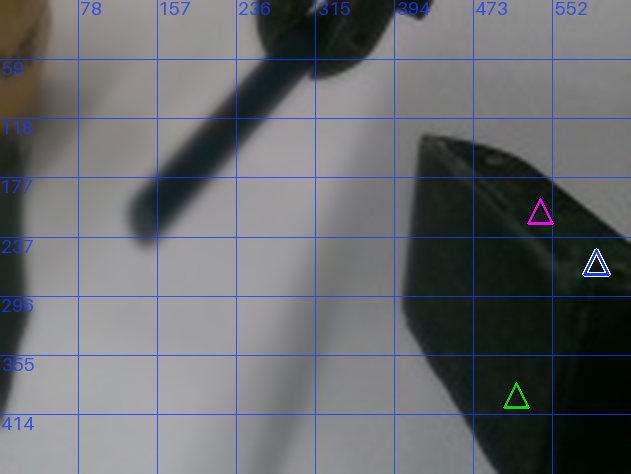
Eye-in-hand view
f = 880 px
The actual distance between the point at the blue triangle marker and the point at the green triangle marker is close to 1.5 cm.
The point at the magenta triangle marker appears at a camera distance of 8.8 cm.
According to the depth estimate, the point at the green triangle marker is 8.6 cm from the camera.
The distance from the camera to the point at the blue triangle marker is 7.9 cm.
